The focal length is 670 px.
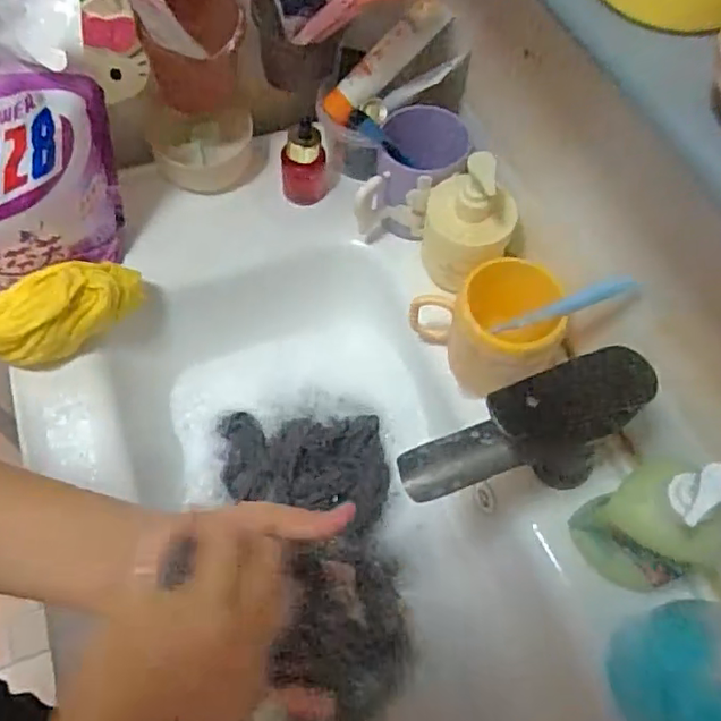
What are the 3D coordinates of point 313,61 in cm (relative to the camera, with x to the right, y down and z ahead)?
(-5.0, -31.5, 68.2)

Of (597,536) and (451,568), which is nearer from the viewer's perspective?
(597,536)

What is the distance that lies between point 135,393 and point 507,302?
357 millimetres

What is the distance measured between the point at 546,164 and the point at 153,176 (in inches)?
16.28

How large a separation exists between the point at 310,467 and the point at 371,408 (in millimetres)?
92

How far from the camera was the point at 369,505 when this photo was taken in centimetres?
63.9

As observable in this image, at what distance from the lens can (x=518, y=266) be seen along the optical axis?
1.814ft

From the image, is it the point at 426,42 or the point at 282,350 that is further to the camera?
the point at 282,350

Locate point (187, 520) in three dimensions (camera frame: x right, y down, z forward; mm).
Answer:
(-94, 86, 368)

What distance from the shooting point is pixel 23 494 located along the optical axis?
1.177 feet

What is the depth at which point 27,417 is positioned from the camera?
0.607m

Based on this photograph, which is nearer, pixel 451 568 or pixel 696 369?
pixel 696 369

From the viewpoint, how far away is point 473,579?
23.37 inches

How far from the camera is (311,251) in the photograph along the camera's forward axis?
0.711 meters

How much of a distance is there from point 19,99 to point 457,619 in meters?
0.550

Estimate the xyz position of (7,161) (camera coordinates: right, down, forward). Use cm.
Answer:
(-28.1, -15.8, 51.6)

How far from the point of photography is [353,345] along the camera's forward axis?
27.91 inches

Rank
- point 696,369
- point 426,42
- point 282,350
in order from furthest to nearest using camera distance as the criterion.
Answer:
point 282,350
point 426,42
point 696,369

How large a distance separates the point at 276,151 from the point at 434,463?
0.463 metres

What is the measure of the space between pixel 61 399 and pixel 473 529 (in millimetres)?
389

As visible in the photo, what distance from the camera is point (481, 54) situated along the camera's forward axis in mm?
635

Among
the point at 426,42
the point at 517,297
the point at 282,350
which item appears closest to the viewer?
the point at 517,297

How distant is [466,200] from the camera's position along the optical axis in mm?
564
